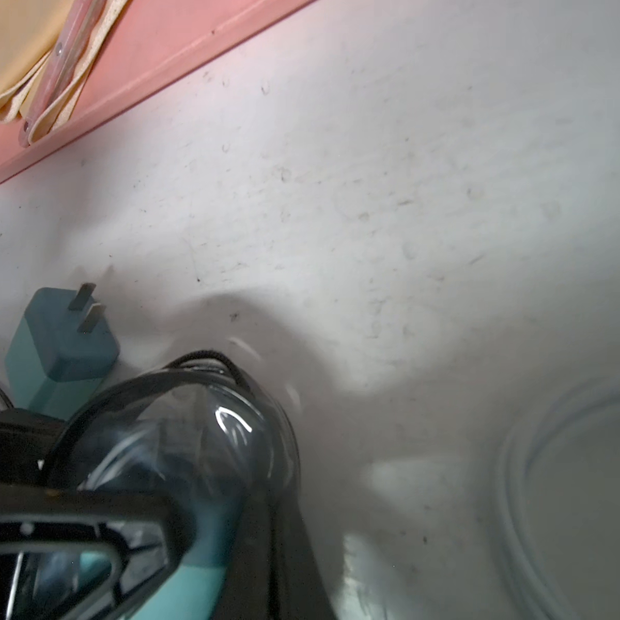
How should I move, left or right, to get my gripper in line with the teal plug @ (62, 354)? left
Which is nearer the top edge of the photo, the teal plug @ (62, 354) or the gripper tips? the teal plug @ (62, 354)
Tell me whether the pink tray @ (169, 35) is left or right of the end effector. left
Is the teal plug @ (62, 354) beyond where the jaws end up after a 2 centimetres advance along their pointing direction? yes
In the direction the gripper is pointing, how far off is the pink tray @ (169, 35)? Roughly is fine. 0.13 metres
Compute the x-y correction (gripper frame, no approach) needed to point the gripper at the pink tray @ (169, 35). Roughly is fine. left 0.05 metres; up 0.12 metres
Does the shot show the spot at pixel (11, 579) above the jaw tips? no
